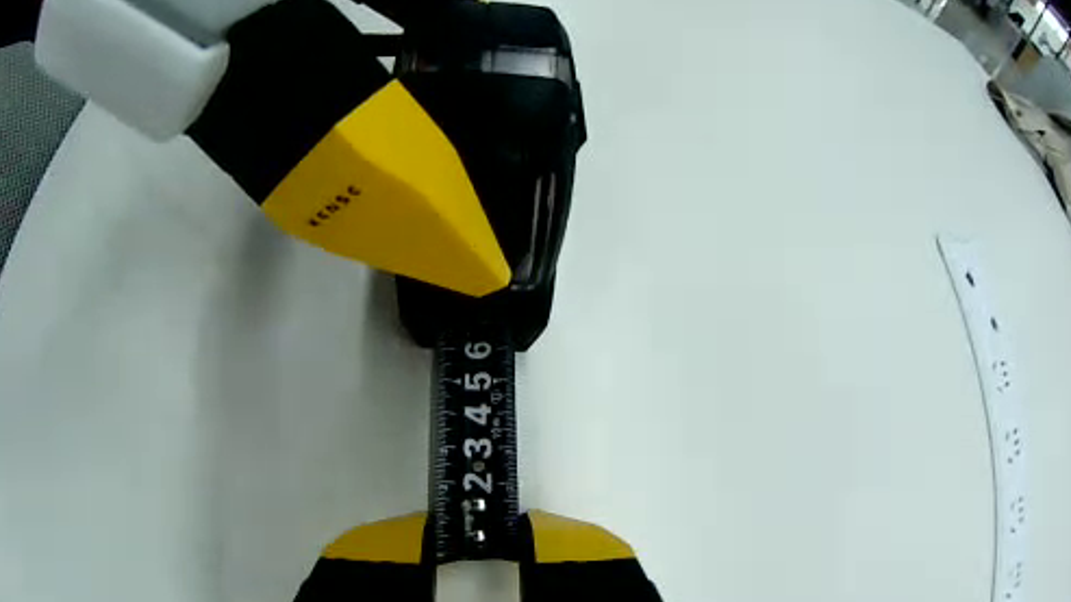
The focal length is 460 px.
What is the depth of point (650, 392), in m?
0.141
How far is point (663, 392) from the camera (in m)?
0.140
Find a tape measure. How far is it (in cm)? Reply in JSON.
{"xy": [476, 511], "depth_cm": 11.0}
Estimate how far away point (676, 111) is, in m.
0.198
